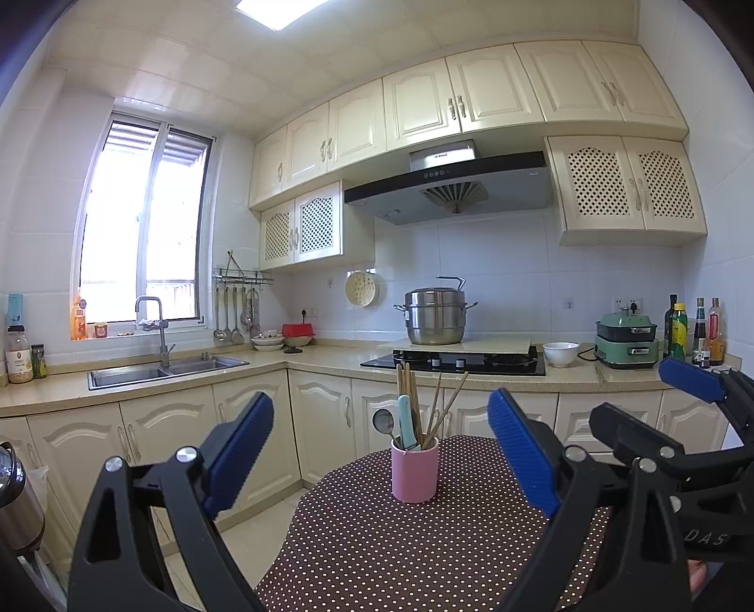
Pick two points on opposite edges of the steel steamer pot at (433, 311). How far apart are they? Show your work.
True size ≈ 28.4 cm
Edge pixels: (407, 330), (465, 300)
Size in pixels = √((465 - 407)² + (330 - 300)²) = 65 px
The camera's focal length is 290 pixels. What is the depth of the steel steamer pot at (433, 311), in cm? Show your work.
Distance = focal length · true size / size in pixels = 290 · 28.4 / 65 = 126.7 cm
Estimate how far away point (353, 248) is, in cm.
155.9
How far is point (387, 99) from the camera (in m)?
1.169
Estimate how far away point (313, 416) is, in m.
1.300
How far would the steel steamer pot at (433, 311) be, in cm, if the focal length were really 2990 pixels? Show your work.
Distance = focal length · true size / size in pixels = 2990 · 28.4 / 65 = 1306.4 cm
